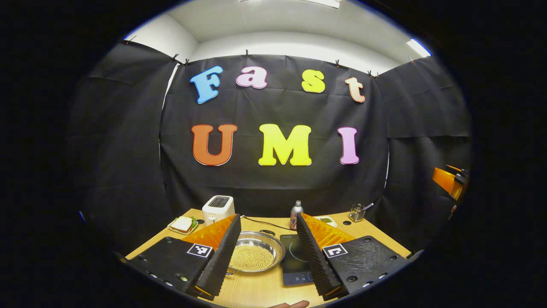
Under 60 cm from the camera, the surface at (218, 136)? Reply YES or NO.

NO.

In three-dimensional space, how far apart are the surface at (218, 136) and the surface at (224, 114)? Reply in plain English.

Estimated: 17.7 cm.

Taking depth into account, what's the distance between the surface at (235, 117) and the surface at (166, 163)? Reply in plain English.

Around 61.3 cm.

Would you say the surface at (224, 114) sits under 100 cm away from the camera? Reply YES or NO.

YES.

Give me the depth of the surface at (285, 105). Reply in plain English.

About 87.6 cm from the camera.

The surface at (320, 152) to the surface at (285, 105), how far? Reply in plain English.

That's roughly 43.4 cm.

